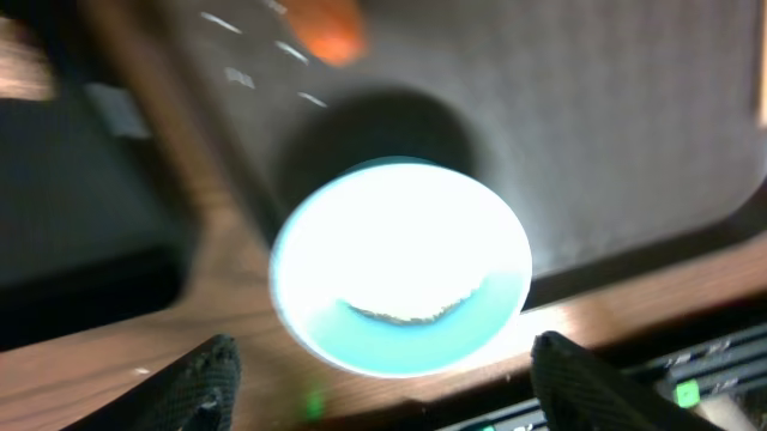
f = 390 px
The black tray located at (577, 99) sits 16.3 centimetres from the gripper's fingertips.
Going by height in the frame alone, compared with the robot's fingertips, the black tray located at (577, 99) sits higher.
